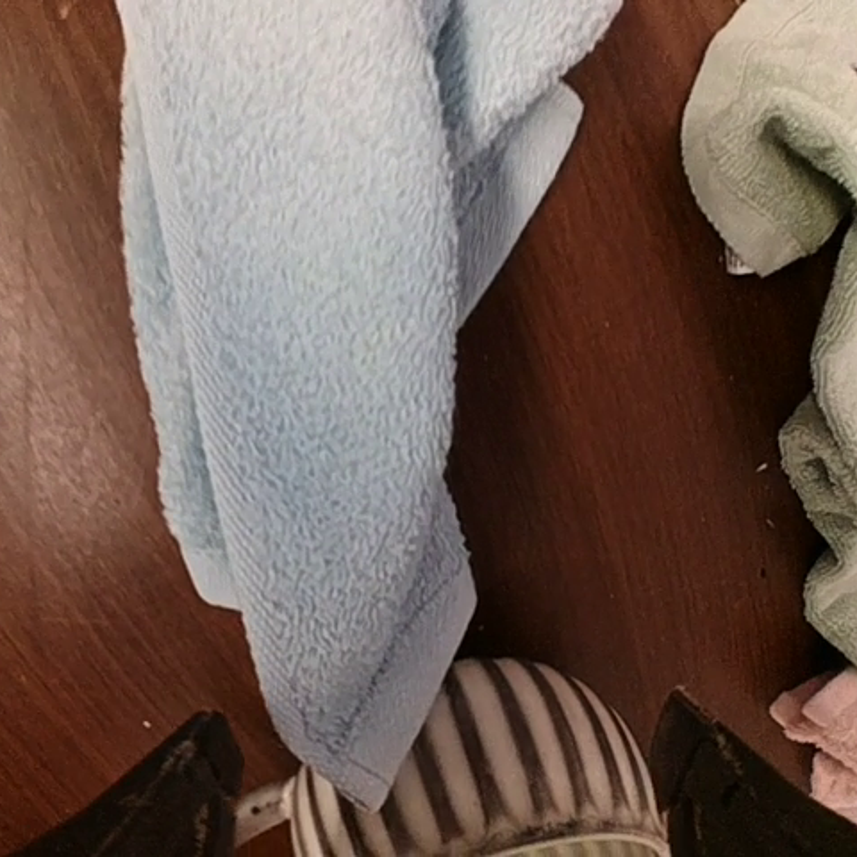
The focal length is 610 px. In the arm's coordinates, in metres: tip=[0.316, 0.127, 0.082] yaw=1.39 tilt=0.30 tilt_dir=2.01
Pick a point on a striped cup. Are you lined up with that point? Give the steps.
Striped cup: at (474, 759)
Where the gripper would land: (414, 658)
Offset right in the image: about 0.011 m
Offset up in the image: about -0.027 m
Image right, in the arm's axes = (cos(yaw), sin(yaw)) = (cos(1.39), sin(1.39)) = (0.180, 0.984)
Image up, in the arm's axes = (-sin(yaw), cos(yaw)) = (-0.984, 0.180)
Move = offset right * image right + offset up * image up = 0.011 * (0.180, 0.984) + (-0.027) * (-0.984, 0.180) = (0.029, 0.006) m
Target = tip + move = (0.316, 0.127) + (0.029, 0.006) = (0.345, 0.133) m
Distance to move = sqrt(0.029^2 + 0.006^2) = 0.030 m
Lined up (within 0.02 m)? 0.030 >= 0.02, so no
